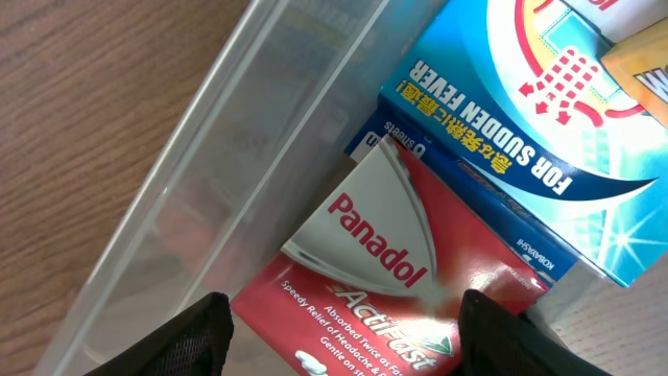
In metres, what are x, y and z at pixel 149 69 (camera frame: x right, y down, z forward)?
(-0.090, -0.057, 0.161)

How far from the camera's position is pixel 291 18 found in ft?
0.483

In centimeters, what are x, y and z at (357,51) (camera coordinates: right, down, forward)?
(0.9, -5.8, 14.2)

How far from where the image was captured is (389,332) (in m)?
0.110

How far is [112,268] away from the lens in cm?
17.3

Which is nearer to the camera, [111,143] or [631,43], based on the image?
[631,43]

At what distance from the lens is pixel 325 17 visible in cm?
14.4

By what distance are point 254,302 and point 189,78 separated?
107 millimetres

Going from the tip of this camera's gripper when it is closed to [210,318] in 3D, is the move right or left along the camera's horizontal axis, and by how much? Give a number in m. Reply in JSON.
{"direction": "left", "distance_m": 0.031}

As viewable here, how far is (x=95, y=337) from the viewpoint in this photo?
179mm

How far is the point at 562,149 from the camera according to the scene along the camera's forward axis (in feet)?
0.339

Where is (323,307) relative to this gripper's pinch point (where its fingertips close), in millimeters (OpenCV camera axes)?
(-4, 6, 18)

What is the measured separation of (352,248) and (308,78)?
0.258 feet

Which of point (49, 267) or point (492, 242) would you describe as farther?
point (49, 267)

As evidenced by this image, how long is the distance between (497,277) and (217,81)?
0.456 feet

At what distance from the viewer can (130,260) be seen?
0.561 feet

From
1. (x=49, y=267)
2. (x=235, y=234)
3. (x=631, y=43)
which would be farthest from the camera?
(x=49, y=267)

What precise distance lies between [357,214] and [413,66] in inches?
1.99

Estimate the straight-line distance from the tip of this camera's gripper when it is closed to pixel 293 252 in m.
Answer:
0.026

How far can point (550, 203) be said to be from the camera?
0.105 metres

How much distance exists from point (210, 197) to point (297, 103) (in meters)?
0.061

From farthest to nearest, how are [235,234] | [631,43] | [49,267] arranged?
[49,267]
[235,234]
[631,43]

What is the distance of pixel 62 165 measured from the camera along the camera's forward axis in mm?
174

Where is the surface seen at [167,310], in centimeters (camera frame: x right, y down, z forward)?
(-8.5, 6.1, 16.9)

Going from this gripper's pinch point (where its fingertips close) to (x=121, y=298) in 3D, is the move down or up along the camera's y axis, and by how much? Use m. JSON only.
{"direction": "down", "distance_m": 0.023}

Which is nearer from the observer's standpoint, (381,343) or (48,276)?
(381,343)

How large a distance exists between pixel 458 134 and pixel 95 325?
20.2cm
